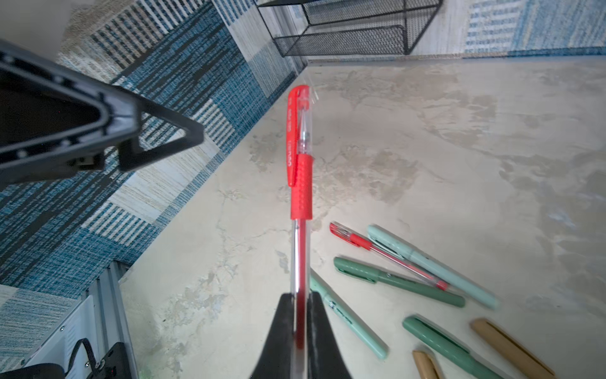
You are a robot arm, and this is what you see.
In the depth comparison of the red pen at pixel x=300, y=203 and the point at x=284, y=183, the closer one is the red pen at pixel x=300, y=203.
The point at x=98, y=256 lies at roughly 497 mm from the camera.
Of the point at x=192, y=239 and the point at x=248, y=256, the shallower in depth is the point at x=248, y=256.
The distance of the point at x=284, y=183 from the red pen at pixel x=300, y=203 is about 315 mm.
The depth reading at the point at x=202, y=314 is 332 mm.
